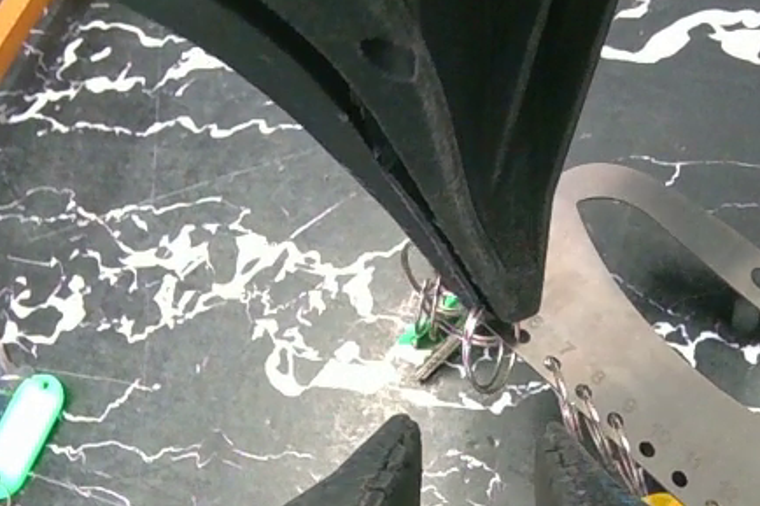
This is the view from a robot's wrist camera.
**The green tag at (34, 408) is to the right of the end effector, true? Return JSON.**
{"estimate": false}

**How far away does the green tag at (34, 408) sit from the point where this was shot, in inches? Return JSON.**
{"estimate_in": 11.2}

